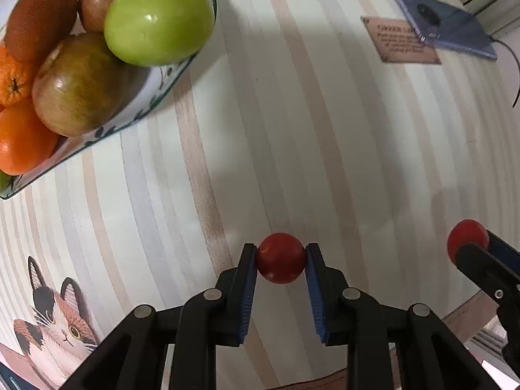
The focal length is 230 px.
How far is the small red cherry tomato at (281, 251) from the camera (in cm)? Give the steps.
Physical size ≈ 2.7 cm
Opposite edges: (281, 232), (281, 284)
Size in pixels = 284 − 232 = 52 px
Depth = focal length × physical size ÷ size in pixels = 230 × 2.7 ÷ 52 = 11.9 cm
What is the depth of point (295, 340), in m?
0.14
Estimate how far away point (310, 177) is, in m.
0.14
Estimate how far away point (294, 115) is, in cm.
14.0
